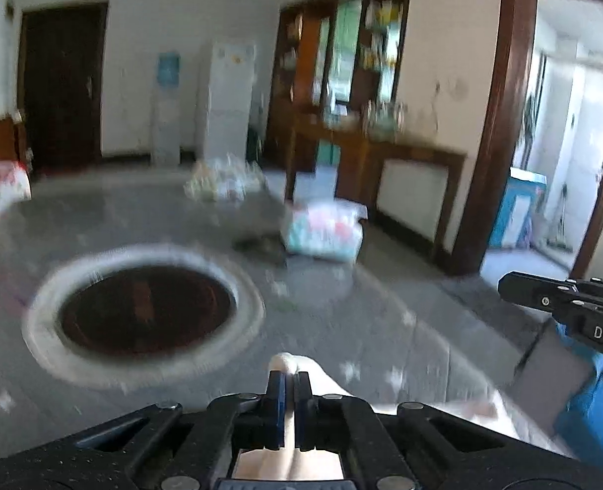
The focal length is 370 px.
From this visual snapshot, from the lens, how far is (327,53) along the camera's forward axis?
378.7 cm

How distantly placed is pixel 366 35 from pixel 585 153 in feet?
8.306

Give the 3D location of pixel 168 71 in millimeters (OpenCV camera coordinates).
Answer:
(-1488, -2035, 3726)

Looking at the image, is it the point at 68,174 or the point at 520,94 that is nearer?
the point at 520,94

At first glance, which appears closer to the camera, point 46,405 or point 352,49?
point 46,405

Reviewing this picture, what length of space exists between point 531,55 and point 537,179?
1228 mm

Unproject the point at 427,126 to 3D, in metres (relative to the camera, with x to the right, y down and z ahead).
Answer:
(0.842, -0.808, 2.297)

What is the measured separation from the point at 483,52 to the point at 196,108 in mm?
3198

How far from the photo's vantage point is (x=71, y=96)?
3.407 meters

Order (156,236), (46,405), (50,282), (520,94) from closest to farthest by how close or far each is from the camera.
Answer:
1. (46,405)
2. (50,282)
3. (156,236)
4. (520,94)

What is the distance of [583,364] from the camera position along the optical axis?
0.732 meters

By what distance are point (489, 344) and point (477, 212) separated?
0.848 m

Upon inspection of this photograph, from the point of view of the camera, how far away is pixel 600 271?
130.5 centimetres

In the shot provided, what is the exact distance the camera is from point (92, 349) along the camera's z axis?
1.135ft

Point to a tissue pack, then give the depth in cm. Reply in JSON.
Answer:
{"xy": [323, 235], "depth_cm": 59.5}

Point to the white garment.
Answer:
[502,421]

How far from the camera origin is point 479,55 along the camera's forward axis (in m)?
1.829

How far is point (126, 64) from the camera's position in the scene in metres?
3.515

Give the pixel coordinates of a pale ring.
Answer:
[147, 309]

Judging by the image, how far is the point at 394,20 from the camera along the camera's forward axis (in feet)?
8.111
